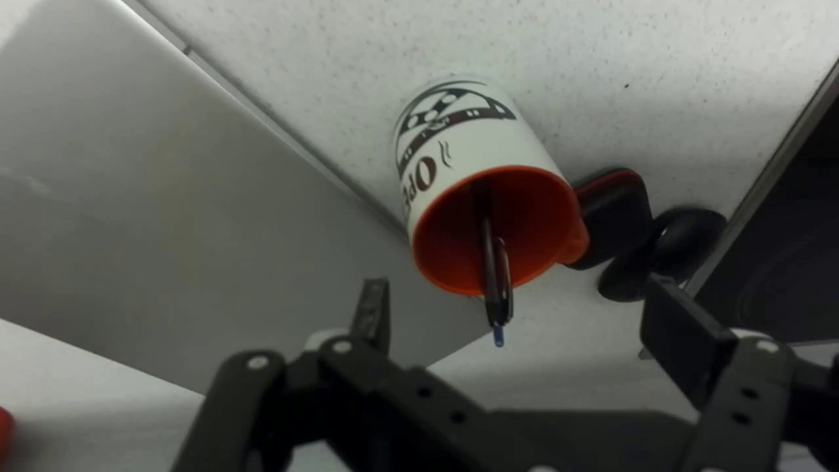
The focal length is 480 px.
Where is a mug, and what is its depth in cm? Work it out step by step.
Pixel: (467, 141)
Opposite edges: (401, 205), (553, 161)
Size in pixels = √((553 − 401)² + (205 − 161)²) = 158 px
Real size ≈ 7.5 cm
Depth = focal length × real size ÷ size in pixels = 480 × 7.5 ÷ 158 = 22.8 cm
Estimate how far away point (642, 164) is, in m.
0.346
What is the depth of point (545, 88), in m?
0.293
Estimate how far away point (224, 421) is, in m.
0.091
